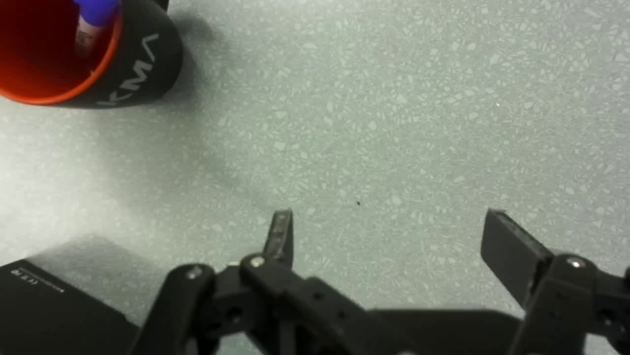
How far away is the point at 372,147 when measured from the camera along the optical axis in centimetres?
24.9

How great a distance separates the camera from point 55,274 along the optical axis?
0.28 metres

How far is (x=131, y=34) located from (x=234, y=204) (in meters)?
0.13

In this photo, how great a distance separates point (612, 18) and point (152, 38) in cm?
28.1

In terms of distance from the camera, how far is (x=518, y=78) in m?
0.24

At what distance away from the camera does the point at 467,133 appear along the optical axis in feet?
0.80

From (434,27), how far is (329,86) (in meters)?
0.08

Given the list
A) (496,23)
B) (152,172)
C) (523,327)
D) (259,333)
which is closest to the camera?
(523,327)

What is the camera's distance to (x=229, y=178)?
260mm

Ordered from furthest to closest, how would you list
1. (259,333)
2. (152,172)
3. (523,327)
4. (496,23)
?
(152,172) > (496,23) > (259,333) > (523,327)

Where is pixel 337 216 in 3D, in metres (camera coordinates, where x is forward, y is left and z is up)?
(0.256, -0.014, -0.026)

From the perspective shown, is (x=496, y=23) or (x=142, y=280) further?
(x=142, y=280)

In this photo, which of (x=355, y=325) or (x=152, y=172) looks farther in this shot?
(x=152, y=172)

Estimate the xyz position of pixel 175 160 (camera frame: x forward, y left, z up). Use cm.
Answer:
(26.2, 10.3, 1.3)

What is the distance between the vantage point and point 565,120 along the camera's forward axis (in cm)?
23.7

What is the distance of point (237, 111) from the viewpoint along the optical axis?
25.5 cm

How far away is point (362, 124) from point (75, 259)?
0.24m

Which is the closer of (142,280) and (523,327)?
(523,327)

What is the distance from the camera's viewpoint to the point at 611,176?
238 mm

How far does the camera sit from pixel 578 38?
23.2 centimetres

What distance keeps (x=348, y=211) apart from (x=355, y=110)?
0.230ft

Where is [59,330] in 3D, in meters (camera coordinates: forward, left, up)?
(0.235, 0.167, -0.098)

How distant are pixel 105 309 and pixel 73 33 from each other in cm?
19.7
